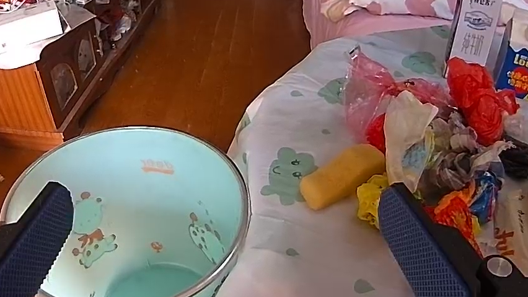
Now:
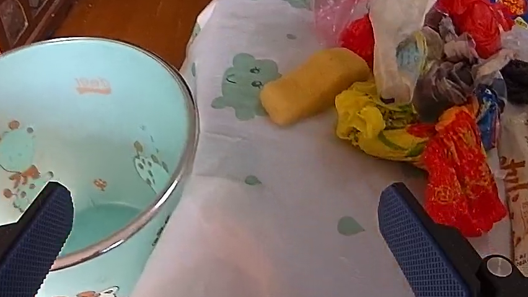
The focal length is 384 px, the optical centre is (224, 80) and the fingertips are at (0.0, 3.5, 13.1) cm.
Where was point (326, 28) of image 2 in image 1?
[355, 123]
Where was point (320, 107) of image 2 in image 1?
[346, 195]
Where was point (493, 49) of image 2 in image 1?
[495, 137]
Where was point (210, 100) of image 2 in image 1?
[259, 188]
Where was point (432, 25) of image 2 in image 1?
[444, 117]
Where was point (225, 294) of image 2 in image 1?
out of view
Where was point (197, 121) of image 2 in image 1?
[249, 205]
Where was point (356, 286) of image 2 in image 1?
out of view
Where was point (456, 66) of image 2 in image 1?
[459, 156]
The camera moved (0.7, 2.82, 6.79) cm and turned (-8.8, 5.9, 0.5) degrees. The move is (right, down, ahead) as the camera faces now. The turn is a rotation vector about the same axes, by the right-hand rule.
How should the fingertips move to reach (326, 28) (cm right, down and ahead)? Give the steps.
In image 1: (355, 123)
Lens distortion: too large to triangulate
Depth ≈ 32.3 cm
Right of the camera ≈ 8.9 cm
Down from the camera ≈ -4.5 cm
From the fingertips = (right, down, depth) - fingertips = (8.9, -4.5, 32.3) - (0.0, 3.5, 13.1) = (8.9, -8.0, 19.2) cm
Between the fingers? no
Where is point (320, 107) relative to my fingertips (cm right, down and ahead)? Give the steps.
In image 1: (346, 195)
Lens distortion: too large to triangulate
Depth ≈ 23.6 cm
Right of the camera = (x - centre x) × depth / focal length = (320 - 224) × 23.6 / 384 = 5.9 cm
Down from the camera = (y - centre y) × depth / focal length = (107 - 80) × 23.6 / 384 = 1.7 cm
From the fingertips = (right, down, depth) - fingertips = (5.9, 1.7, 23.6) - (0.0, 3.5, 13.1) = (5.9, -1.8, 10.5) cm
Between the fingers? no
